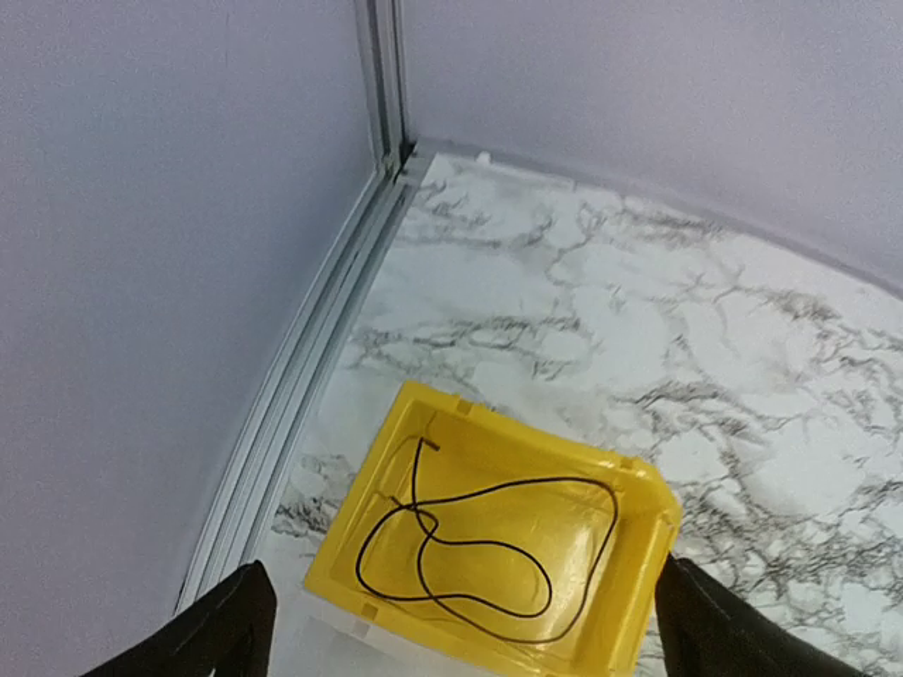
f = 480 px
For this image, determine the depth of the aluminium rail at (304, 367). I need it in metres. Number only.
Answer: 0.362
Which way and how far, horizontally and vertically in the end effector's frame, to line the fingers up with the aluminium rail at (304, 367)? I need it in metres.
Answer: left: 0.125 and down: 0.078
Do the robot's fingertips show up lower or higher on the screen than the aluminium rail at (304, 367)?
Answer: lower
